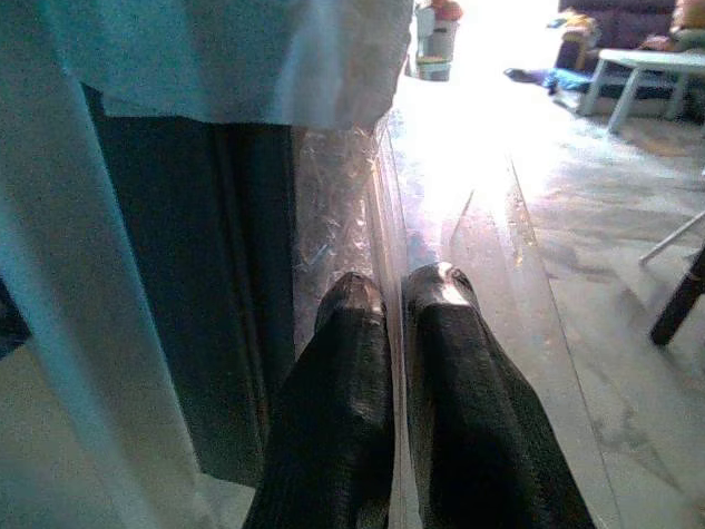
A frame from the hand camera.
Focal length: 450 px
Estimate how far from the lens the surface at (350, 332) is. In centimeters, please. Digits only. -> 7
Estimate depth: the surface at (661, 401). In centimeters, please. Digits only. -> 94
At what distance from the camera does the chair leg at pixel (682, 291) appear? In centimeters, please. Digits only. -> 99
